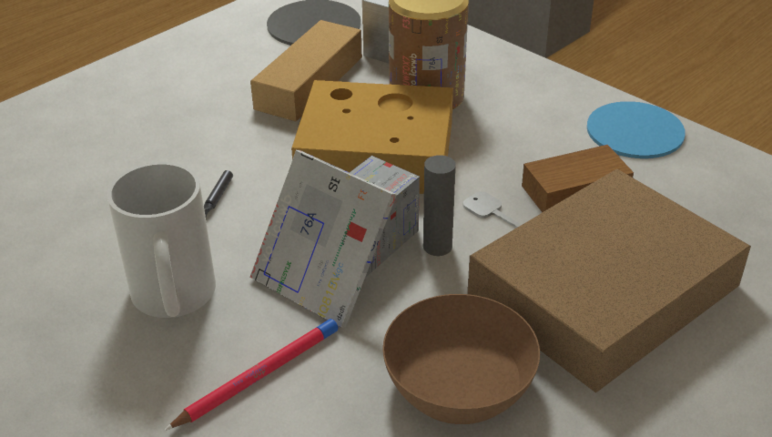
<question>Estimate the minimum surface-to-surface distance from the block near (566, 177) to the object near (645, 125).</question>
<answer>about 2.4 cm</answer>
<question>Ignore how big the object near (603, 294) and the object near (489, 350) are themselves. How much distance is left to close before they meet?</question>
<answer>about 1.0 cm</answer>
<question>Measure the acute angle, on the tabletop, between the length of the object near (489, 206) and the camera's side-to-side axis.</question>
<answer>about 47 deg</answer>
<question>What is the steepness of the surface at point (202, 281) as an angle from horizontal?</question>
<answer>about 90 deg</answer>
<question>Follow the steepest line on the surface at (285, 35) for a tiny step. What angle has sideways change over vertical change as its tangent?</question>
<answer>about 89 deg</answer>
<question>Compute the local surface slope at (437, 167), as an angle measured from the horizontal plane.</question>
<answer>about 0 deg</answer>
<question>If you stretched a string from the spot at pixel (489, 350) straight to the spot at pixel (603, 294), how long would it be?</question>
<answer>about 9.0 cm</answer>
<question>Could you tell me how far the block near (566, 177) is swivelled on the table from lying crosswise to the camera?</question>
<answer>about 20 deg</answer>
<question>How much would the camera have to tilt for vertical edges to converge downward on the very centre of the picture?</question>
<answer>about 51 deg</answer>
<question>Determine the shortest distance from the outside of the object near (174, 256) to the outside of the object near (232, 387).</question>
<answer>about 6.3 cm</answer>
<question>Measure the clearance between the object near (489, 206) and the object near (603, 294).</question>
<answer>about 2.9 cm</answer>
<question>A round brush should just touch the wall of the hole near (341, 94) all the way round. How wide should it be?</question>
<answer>about 2.1 cm</answer>
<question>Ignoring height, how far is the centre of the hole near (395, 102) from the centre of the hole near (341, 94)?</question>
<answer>about 5.2 cm</answer>
